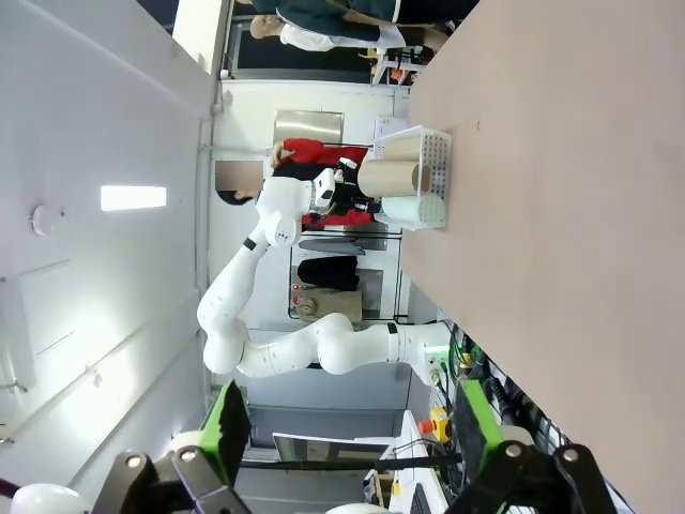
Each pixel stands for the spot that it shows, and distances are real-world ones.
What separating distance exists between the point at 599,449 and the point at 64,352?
2246 millimetres

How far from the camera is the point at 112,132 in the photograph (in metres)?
2.04

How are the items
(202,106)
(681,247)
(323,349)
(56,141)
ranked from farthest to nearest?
(202,106) > (56,141) > (323,349) > (681,247)

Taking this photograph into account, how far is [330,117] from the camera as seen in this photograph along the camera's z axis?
3.94 meters

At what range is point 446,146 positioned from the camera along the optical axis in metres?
0.75

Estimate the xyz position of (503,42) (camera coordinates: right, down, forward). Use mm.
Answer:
(238, -345, 479)

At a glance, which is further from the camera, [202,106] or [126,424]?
[202,106]

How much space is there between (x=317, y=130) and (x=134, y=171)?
2.12m

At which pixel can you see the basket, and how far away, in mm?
[427,178], 747 mm

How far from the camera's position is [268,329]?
433.7 cm

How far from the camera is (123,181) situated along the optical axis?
7.489 ft

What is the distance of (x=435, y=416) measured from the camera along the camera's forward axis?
101.0 centimetres

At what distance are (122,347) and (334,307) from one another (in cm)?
231.6

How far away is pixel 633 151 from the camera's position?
0.25 meters

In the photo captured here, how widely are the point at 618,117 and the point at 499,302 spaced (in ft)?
1.04

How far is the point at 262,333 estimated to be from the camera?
426.5 cm

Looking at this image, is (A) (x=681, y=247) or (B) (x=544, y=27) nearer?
(A) (x=681, y=247)

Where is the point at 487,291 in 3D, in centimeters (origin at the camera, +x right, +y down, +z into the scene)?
(21.7, 3.0, 56.6)
